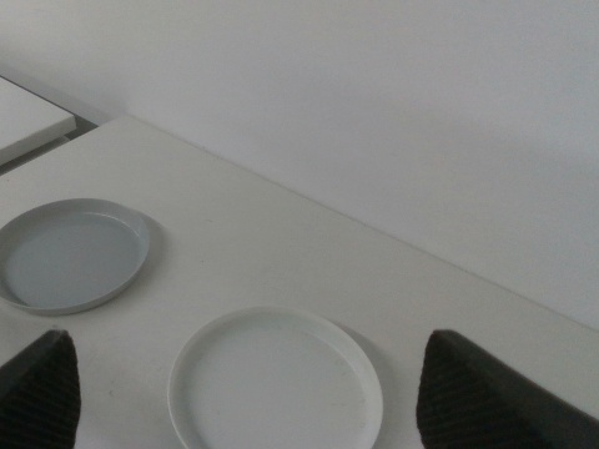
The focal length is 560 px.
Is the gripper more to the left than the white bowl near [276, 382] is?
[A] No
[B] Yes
[B]
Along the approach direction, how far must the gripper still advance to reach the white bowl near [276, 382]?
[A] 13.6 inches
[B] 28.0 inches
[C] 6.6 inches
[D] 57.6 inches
[A]
